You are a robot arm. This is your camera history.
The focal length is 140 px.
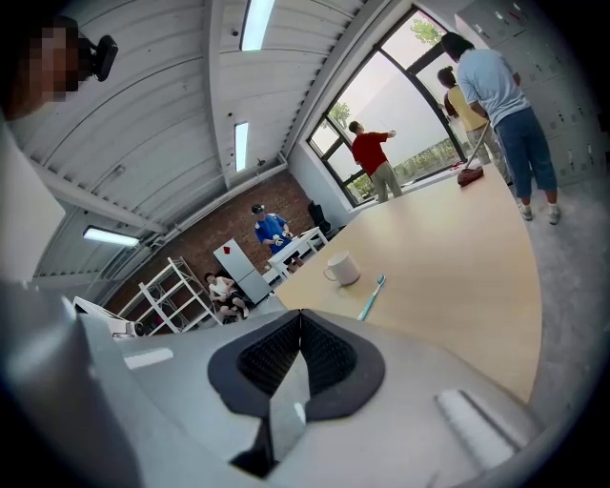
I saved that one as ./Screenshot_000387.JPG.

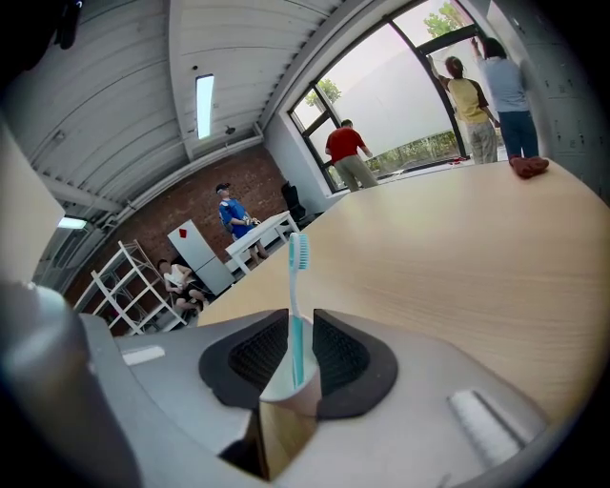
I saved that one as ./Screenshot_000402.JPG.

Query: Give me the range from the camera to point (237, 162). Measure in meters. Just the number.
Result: 2.97
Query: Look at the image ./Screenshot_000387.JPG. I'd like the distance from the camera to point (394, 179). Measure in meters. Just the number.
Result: 1.82
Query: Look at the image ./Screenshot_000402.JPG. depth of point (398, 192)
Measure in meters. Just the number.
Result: 0.46
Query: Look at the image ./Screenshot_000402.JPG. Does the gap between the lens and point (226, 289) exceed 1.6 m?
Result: yes
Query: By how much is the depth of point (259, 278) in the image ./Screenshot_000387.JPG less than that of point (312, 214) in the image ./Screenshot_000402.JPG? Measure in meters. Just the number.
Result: 0.79
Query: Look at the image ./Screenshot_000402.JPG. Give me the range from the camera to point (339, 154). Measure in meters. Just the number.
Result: 1.69
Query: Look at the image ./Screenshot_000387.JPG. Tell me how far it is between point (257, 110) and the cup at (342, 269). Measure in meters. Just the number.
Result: 2.60
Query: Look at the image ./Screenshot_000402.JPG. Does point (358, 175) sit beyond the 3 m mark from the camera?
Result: no
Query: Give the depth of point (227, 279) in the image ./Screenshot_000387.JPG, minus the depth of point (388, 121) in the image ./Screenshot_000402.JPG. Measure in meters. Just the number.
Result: 1.13
